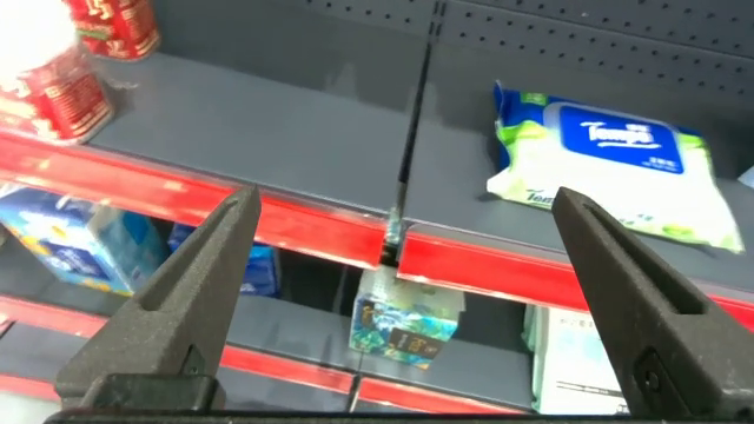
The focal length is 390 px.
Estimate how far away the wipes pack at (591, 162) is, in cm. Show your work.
Real size ~ 17.3 cm
Opposite edges: (499, 140), (719, 193)
Size in the image = sqrt((719 - 499)**2 + (193 - 140)**2) = 226 px
Depth = focal length * real size / size in the image = 390 * 17.3 / 226 = 29.9 cm
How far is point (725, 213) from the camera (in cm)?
29.1
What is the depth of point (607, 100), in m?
0.451
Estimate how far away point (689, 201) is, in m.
0.293
